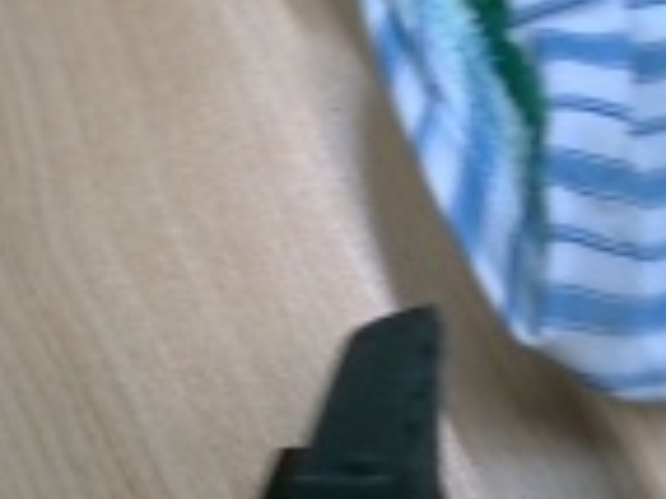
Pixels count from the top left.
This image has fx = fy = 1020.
Prompt: Give me the direct distance from pixel column 263, row 86 to pixel column 523, row 114. (Unit: cm) Tell me briefly.
Response: Close to 4 cm.

Prompt: Measure pixel column 379, row 207 to pixel column 305, row 44, straight line. (Unit: cm) Tell me briefly.
Response: 3 cm

Prompt: Which sits further from the lens, pixel column 305, row 44 or pixel column 523, row 114? Tell me briefly.
Response: Pixel column 305, row 44.

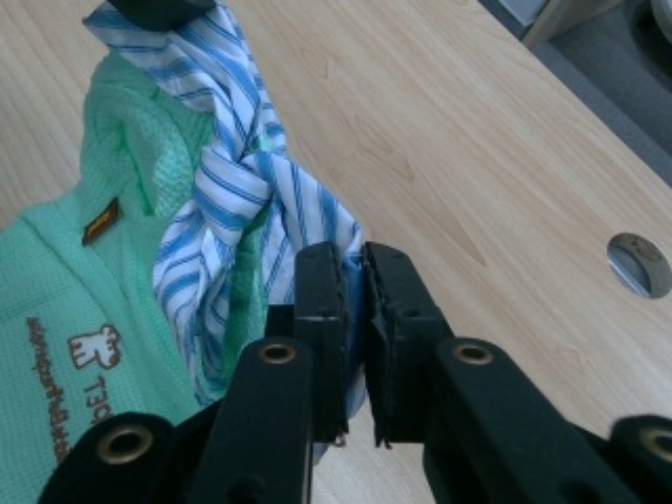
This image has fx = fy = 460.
Prompt: Give me the direct distance from pixel column 544, row 219 to pixel column 76, row 410. (Unit: cm) Tell me briefly.
Response: Close to 30 cm.

Prompt: Measure pixel column 584, row 376 to pixel column 578, row 89, straight line. (Unit: cm) Tell me briefly.
Response: 124 cm

Prompt: Which sits further from the lens, pixel column 576, row 318 or pixel column 414, row 309? Tell me briefly.
Response: Pixel column 576, row 318.

